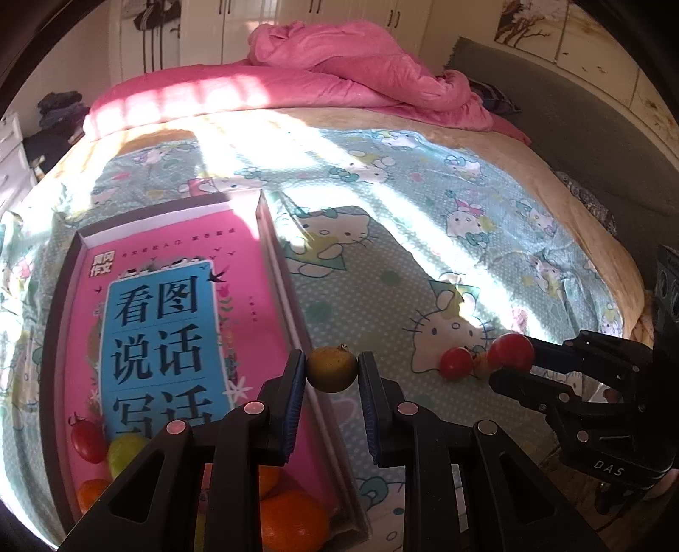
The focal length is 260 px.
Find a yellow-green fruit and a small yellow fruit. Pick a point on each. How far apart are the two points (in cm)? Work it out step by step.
Yellow-green fruit: pixel (332, 368), depth ≈ 11.0 cm
Small yellow fruit: pixel (481, 365), depth ≈ 19.1 cm
Difference across the image ≈ 12.8 cm
Depth difference = 19.1 − 11.0 = 8.1 cm
Total distance = √(difference across the image² + depth difference²) = √(12.8² + 8.1²) = 15.1 cm
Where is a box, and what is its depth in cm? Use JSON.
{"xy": [278, 255], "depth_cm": 20.0}
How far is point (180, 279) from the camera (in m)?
0.198
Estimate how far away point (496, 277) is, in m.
0.269
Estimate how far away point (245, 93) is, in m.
0.489
